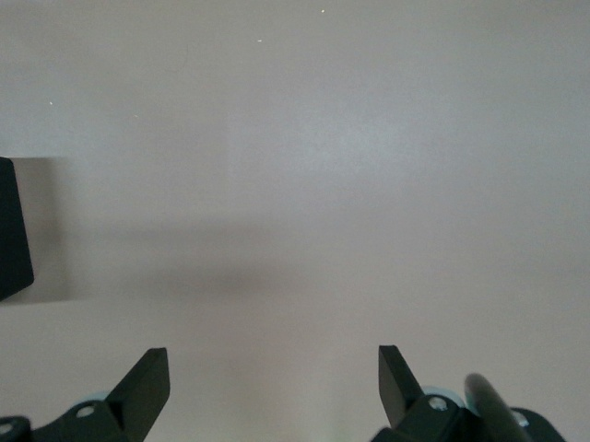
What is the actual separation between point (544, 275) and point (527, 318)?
3.31 inches

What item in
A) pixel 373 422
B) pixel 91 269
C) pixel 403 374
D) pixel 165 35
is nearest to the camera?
pixel 403 374

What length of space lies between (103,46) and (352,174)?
0.47 metres

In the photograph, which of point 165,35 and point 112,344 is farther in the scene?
point 112,344

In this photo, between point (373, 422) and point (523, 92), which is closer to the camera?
point (523, 92)

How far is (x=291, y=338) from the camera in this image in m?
0.65

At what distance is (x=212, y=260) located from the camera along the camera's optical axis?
63.1cm

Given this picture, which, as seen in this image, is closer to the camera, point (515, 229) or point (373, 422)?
point (515, 229)

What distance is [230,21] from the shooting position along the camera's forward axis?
58.1 centimetres

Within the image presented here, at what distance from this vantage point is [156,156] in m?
0.61

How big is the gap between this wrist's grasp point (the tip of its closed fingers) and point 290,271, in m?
0.47

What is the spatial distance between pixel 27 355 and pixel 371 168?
2.324ft

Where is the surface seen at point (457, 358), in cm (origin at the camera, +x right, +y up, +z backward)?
(30.0, -25.5, -66.2)

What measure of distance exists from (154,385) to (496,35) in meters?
0.70

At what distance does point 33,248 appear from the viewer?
0.62 meters

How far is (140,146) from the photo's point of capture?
60.4 centimetres

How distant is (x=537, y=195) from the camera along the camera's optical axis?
0.62 m

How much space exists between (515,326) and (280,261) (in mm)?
452

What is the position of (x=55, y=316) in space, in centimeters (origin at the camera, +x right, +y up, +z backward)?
(-43.6, -17.0, -63.8)

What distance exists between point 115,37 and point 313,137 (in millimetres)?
365

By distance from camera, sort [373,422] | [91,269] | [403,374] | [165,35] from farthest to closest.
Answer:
1. [373,422]
2. [91,269]
3. [165,35]
4. [403,374]

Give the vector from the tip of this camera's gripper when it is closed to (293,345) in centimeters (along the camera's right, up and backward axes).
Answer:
(0.4, -16.7, -49.0)

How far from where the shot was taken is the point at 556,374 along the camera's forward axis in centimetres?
66.9

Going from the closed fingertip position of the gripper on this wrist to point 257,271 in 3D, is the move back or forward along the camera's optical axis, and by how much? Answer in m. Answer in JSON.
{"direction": "forward", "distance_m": 0.471}

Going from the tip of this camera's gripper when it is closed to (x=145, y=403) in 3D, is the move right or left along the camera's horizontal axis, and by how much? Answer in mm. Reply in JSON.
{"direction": "left", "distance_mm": 44}

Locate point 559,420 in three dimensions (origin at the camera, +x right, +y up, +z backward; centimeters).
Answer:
(50.3, -38.1, -68.1)

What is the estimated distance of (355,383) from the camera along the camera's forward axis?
665mm
